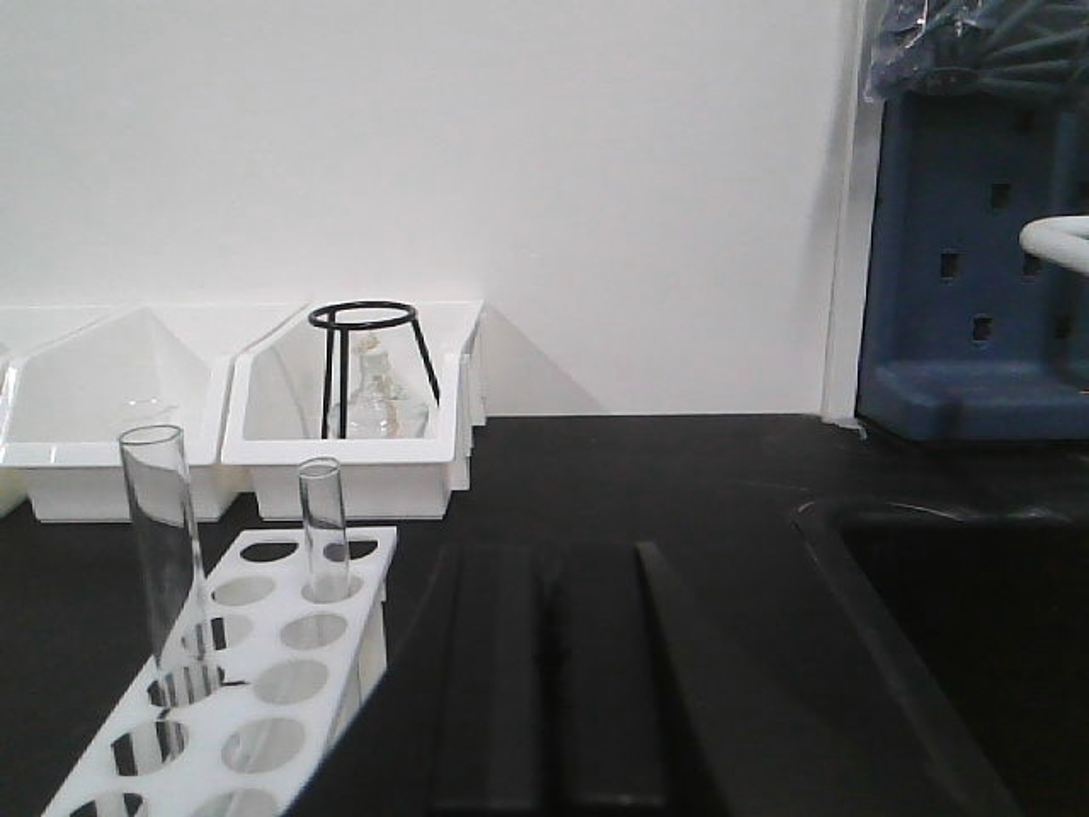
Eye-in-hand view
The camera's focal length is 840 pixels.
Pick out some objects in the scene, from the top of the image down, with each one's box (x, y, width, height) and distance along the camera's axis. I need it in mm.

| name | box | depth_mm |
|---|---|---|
| clear plastic bag | [866, 0, 223, 106] | 613 |
| blue plastic panel | [858, 95, 231, 346] | 740 |
| black ring stand | [308, 301, 131, 138] | 663 |
| white plastic tray | [221, 301, 264, 218] | 630 |
| white plastic tray | [0, 305, 299, 216] | 642 |
| clear glass bottle | [328, 332, 101, 107] | 654 |
| clear glass tube | [117, 426, 104, 280] | 241 |
| clear glass tube | [298, 458, 53, 145] | 308 |
| white test tube rack | [44, 528, 352, 289] | 283 |

